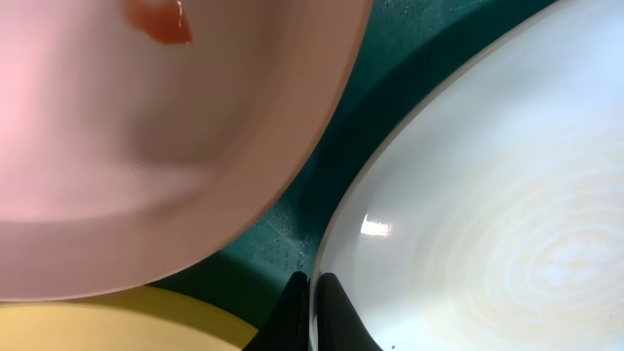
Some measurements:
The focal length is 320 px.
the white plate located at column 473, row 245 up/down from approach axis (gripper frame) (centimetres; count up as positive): 0.4
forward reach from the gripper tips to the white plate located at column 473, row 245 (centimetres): 1.5
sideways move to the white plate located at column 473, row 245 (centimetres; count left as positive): -5.5
